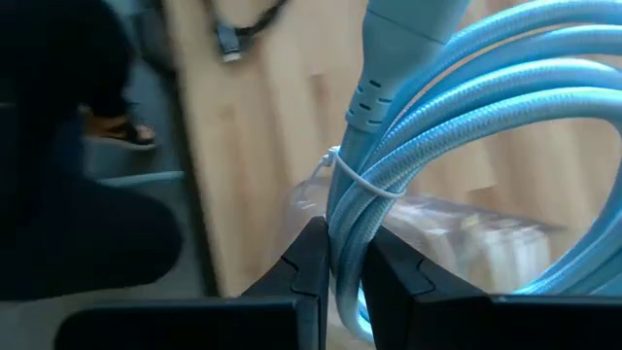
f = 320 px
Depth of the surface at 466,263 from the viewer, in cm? 34.9
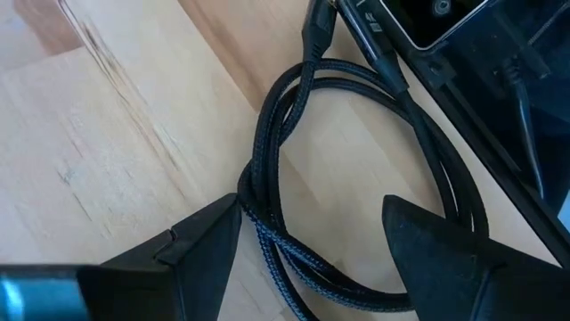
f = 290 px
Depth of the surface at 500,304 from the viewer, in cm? 5.6
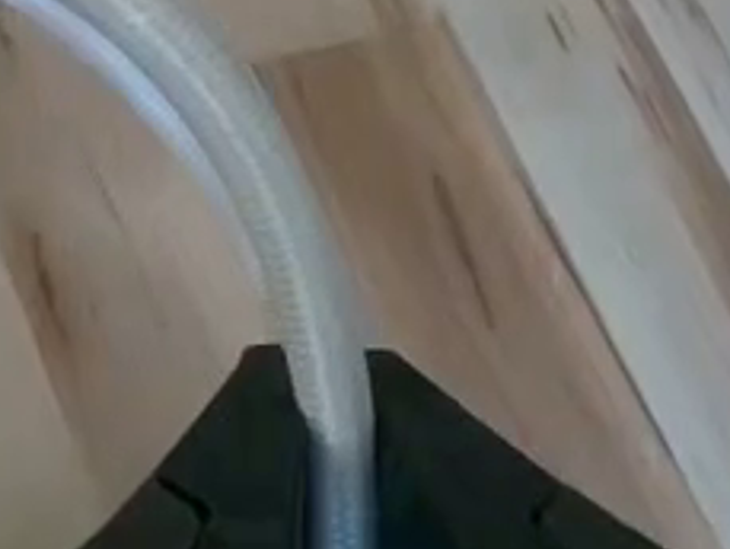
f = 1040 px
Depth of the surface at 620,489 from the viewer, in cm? 16.2
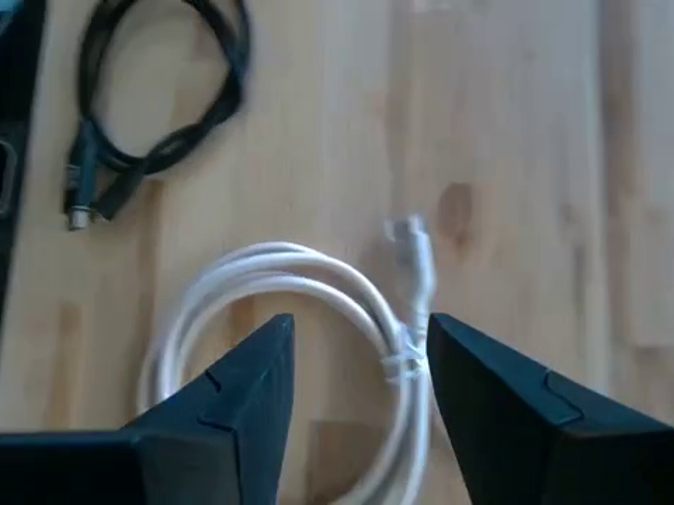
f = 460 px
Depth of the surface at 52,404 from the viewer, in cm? 24.2
